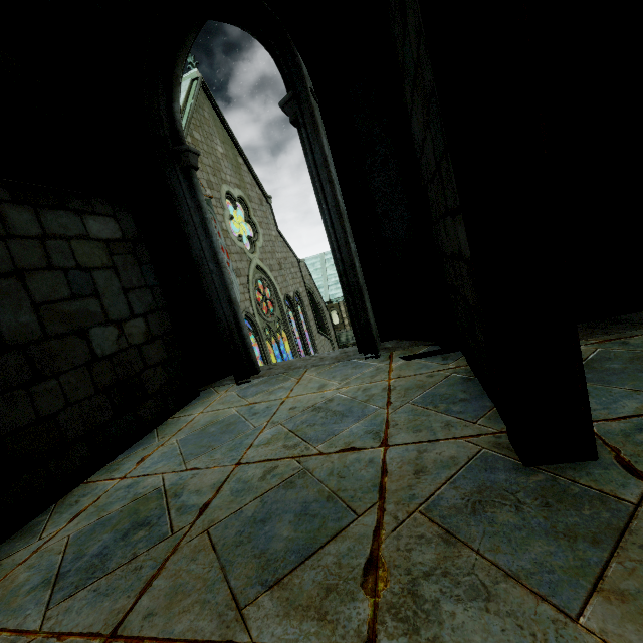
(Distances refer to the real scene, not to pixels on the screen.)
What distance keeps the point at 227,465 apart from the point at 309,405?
3.30ft

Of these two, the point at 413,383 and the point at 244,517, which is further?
the point at 413,383

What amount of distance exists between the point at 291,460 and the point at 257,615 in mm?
1084

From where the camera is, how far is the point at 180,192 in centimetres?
438

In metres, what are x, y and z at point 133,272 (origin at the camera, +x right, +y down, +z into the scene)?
(-2.45, -0.63, 4.19)

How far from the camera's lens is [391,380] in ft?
11.0

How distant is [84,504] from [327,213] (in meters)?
3.74

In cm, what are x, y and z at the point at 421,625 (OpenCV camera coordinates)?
(36, 108, 115)

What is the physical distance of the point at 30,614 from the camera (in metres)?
1.69

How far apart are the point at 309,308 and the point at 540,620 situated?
2687 cm

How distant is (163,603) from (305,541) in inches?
28.3

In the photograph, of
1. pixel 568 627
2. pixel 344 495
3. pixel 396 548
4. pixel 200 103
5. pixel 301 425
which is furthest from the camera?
pixel 200 103

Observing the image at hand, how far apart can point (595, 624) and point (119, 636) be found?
6.14ft

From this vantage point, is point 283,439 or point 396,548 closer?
point 396,548

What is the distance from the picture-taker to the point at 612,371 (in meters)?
2.37

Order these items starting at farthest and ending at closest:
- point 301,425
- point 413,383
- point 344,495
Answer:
point 413,383
point 301,425
point 344,495

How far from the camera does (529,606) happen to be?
43.8 inches

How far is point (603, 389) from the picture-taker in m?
2.19

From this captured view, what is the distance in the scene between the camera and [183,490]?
2.43 meters

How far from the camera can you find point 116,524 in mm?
2252

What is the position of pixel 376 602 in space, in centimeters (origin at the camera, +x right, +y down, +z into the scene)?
(22, 111, 127)

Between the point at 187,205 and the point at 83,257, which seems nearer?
the point at 83,257

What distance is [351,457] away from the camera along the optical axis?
224 cm
